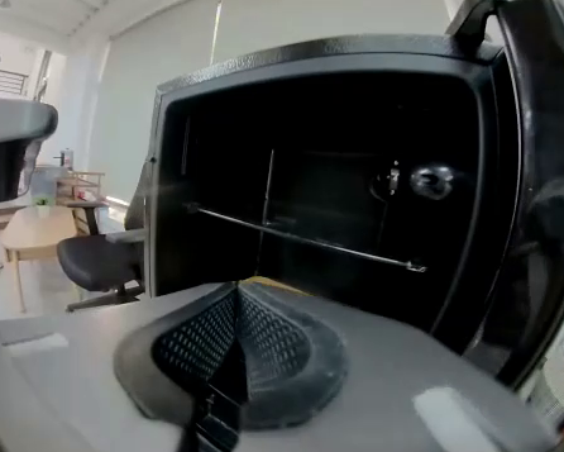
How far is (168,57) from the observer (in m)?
1.12

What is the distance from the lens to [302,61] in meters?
0.13

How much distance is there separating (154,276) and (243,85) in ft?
0.94

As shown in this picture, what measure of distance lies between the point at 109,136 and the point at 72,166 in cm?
78.9

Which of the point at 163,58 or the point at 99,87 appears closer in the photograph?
the point at 163,58

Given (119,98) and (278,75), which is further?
(119,98)

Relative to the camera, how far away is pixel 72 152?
1.41 m

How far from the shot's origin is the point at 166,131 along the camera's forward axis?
8.17 inches

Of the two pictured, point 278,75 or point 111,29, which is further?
point 111,29

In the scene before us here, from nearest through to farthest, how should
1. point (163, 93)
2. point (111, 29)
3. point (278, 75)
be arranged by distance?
point (278, 75) < point (163, 93) < point (111, 29)

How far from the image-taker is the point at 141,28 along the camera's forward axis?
1065 mm

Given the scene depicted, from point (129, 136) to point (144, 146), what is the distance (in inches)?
11.47

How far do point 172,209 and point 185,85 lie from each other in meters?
0.17

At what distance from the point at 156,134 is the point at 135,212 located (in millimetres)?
1140

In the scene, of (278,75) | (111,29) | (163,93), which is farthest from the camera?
(111,29)

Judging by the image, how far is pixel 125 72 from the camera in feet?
4.03

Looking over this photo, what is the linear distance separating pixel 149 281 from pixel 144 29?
267.2 cm

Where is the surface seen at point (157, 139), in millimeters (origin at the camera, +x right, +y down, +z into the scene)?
(-167, -114, 205)

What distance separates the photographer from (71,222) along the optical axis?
917 millimetres

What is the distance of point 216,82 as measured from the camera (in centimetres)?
16.1

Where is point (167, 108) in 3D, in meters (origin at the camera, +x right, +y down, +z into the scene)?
(-0.150, -0.156, 0.195)

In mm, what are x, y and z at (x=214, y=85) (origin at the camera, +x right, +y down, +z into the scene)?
(-68, -151, 162)

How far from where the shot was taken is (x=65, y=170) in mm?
1352
